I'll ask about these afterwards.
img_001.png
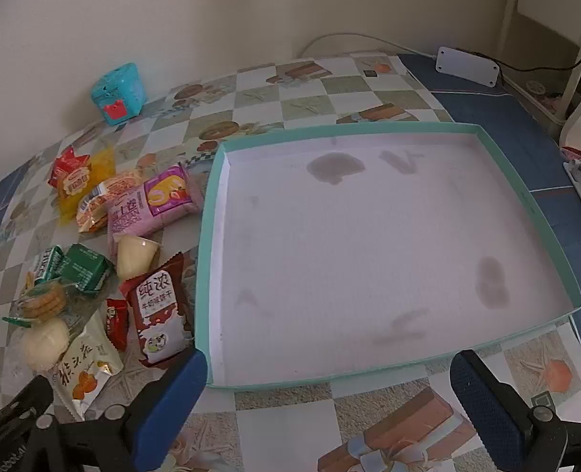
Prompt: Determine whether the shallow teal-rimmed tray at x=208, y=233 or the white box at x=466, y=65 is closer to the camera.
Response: the shallow teal-rimmed tray

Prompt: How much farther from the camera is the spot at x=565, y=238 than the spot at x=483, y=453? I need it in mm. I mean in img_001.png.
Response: roughly 90 millimeters

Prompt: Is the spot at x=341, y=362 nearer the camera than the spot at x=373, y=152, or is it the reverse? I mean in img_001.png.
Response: the spot at x=341, y=362

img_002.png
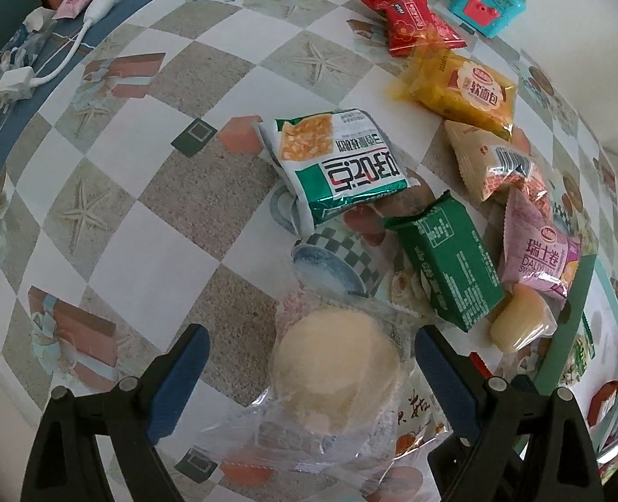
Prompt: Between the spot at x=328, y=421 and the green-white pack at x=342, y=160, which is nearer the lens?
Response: the spot at x=328, y=421

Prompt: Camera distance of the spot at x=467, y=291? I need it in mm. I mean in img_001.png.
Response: roughly 195 millimeters

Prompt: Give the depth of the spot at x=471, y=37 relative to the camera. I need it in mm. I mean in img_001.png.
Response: roughly 426 millimeters

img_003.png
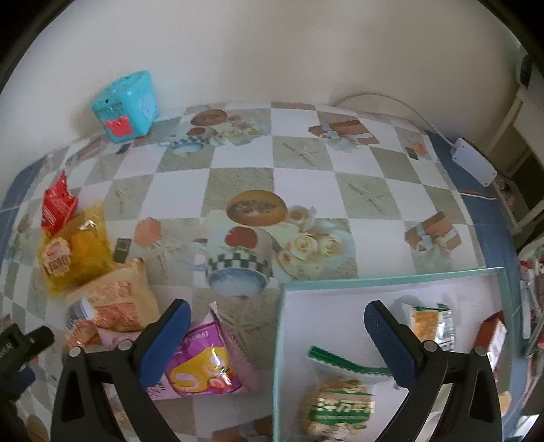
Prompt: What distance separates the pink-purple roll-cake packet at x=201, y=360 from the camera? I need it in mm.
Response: roughly 97 millimeters

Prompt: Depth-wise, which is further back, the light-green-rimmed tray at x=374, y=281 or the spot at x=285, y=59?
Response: the spot at x=285, y=59

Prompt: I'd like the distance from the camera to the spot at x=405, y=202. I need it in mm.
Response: roughly 205 millimeters

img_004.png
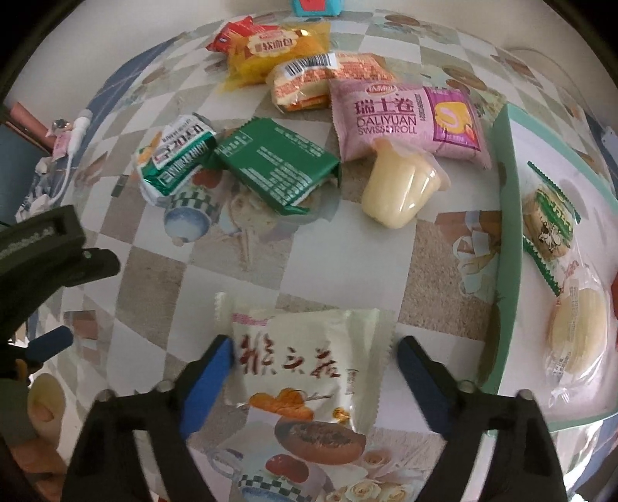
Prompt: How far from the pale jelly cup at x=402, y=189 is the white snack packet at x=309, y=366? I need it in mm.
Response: roughly 95 millimeters

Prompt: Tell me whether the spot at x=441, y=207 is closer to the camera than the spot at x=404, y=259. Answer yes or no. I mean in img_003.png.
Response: no

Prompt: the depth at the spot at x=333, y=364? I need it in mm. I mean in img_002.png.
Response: roughly 100 millimeters

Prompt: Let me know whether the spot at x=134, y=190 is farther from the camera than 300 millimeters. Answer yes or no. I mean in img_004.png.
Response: no

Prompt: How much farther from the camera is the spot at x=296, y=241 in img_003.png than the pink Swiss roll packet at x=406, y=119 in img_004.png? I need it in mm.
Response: 67 millimeters

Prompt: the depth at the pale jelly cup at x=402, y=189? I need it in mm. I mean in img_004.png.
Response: roughly 102 millimeters

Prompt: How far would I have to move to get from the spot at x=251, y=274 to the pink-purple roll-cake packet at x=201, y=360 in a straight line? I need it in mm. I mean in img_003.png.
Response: roughly 77 millimeters

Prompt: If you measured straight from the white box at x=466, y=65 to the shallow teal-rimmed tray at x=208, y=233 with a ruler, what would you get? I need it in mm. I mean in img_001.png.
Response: roughly 516 millimeters

